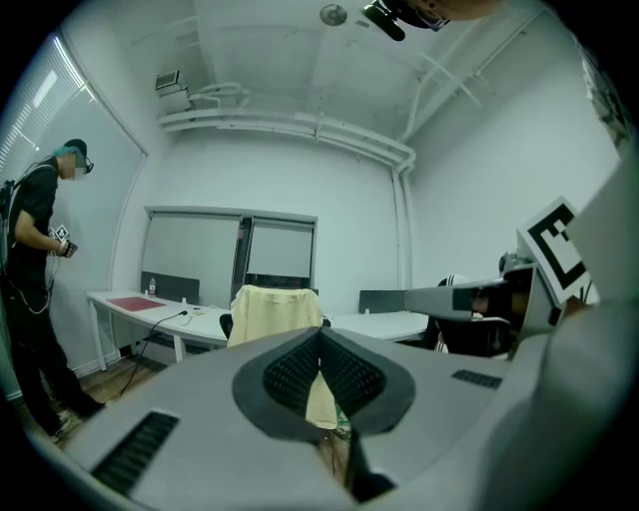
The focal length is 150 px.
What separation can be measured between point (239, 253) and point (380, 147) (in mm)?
2188

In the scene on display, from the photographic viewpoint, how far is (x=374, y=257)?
1.683 meters

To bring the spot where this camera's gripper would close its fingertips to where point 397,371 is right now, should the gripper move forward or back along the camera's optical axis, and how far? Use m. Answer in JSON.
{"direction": "back", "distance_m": 0.052}

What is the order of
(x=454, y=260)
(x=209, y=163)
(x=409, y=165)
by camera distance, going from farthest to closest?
(x=409, y=165)
(x=209, y=163)
(x=454, y=260)

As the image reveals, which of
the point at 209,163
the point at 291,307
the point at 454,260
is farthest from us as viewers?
the point at 209,163

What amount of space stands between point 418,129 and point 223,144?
2907 mm

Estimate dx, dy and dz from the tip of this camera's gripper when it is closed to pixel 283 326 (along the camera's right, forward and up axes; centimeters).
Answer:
(-13.8, 40.1, -20.8)

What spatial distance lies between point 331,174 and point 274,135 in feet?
3.157

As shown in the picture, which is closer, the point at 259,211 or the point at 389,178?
the point at 259,211

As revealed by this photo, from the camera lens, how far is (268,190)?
1.528 metres

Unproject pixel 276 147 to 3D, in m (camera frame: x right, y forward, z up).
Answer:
(-0.538, 1.630, 1.362)

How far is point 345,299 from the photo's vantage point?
1.531 metres

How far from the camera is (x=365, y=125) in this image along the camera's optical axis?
1.861 metres

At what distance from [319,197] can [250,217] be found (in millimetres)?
825

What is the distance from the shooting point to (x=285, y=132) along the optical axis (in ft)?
4.826

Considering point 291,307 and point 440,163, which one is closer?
point 291,307

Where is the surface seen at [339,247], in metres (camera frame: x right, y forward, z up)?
(0.227, 1.605, 0.087)

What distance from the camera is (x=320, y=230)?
1.586 m

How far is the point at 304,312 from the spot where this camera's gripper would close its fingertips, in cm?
47.9

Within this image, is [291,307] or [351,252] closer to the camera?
[291,307]

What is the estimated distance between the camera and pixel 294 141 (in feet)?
5.576

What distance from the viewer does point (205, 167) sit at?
1.398m

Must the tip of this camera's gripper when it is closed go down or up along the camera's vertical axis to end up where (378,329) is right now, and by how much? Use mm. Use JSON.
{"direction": "down", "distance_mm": 497}

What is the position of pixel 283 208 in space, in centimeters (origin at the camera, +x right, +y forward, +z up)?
(-37.7, 153.3, 49.7)

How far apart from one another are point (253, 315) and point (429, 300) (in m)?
0.549

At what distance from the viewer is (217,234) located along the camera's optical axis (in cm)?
146.7

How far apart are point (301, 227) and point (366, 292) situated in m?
1.034
